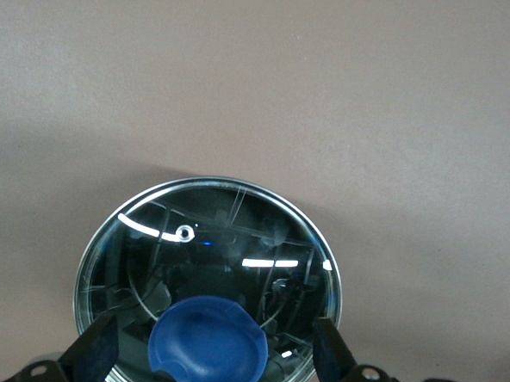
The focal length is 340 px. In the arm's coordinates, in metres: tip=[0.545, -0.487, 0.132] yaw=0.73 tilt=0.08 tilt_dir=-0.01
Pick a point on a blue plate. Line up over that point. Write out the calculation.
Blue plate: at (208, 343)
Where the gripper would land: (216, 331)
Gap right in the picture ≈ -0.005 m
Gap up in the picture ≈ -0.007 m
Picture right, in the arm's axes = (cos(yaw), sin(yaw)) = (cos(0.73), sin(0.73)) = (0.745, 0.667)
Picture up, in the arm's axes = (-sin(yaw), cos(yaw)) = (-0.667, 0.745)
Move = gap right × picture right + gap up × picture up = -0.005 × (0.745, 0.667) + (-0.007) × (-0.667, 0.745) = (0.001, -0.009) m
Target = tip + move = (0.545, -0.487) + (0.001, -0.009) = (0.546, -0.496) m
Distance to move = √(0.001² + (-0.009)²) = 0.009 m
Lined up to begin with (within 0.02 m)? 0.009 < 0.02, so yes
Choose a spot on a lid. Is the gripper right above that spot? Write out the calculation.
Lid: at (193, 237)
Where the gripper would land: (216, 331)
Gap right in the picture ≈ -0.016 m
Gap up in the picture ≈ 0.033 m
Picture right, in the arm's axes = (cos(yaw), sin(yaw)) = (cos(0.73), sin(0.73)) = (0.745, 0.667)
Picture up, in the arm's axes = (-sin(yaw), cos(yaw)) = (-0.667, 0.745)
Move = gap right × picture right + gap up × picture up = -0.016 × (0.745, 0.667) + 0.033 × (-0.667, 0.745) = (-0.034, 0.014) m
Target = tip + move = (0.545, -0.487) + (-0.034, 0.014) = (0.511, -0.473) m
Distance to move = √((-0.034)² + 0.014²) = 0.037 m
Lined up (within 0.02 m)? 0.037 ≥ 0.02, so no
